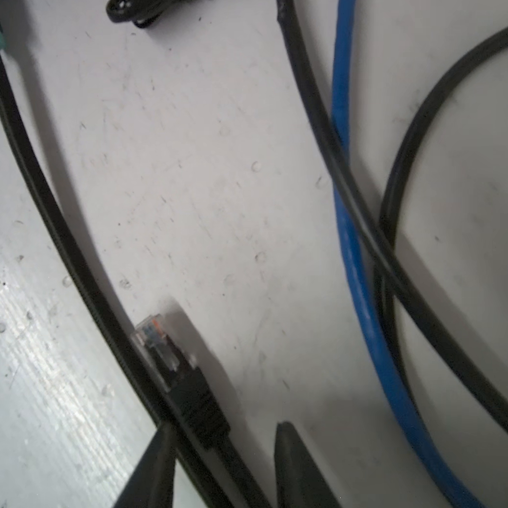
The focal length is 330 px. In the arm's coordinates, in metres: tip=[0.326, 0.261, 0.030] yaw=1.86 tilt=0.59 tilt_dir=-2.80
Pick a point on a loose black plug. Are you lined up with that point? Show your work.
Loose black plug: pixel (165, 354)
Spot straight below the gripper: (223, 417)
Gap right in the image ≈ -0.019 m
Gap up in the image ≈ 0.020 m
Image right, in the arm's axes = (cos(yaw), sin(yaw)) = (cos(1.86), sin(1.86)) = (-0.285, 0.958)
Image up, in the arm's axes = (-sin(yaw), cos(yaw)) = (-0.958, -0.285)
Move = gap right × image right + gap up × image up = -0.019 × (-0.285, 0.958) + 0.020 × (-0.958, -0.285) = (-0.014, -0.024) m
New position = tip + move = (0.326, 0.261) + (-0.014, -0.024) = (0.312, 0.237) m
Distance to move = √((-0.014)² + (-0.024)²) = 0.028 m
Lined up (within 0.02 m)? 0.028 ≥ 0.02, so no
